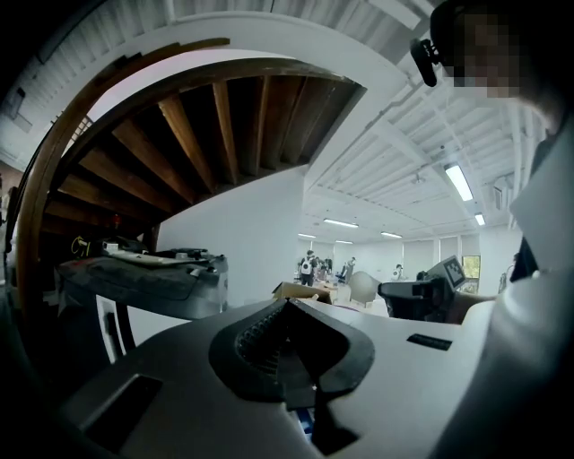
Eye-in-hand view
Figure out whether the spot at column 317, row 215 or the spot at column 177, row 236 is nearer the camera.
the spot at column 177, row 236
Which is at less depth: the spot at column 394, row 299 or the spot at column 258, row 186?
the spot at column 394, row 299
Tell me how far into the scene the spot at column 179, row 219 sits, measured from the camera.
137 cm
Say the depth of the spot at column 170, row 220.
134 cm
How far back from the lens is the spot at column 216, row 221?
148 cm
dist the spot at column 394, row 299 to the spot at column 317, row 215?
407 cm
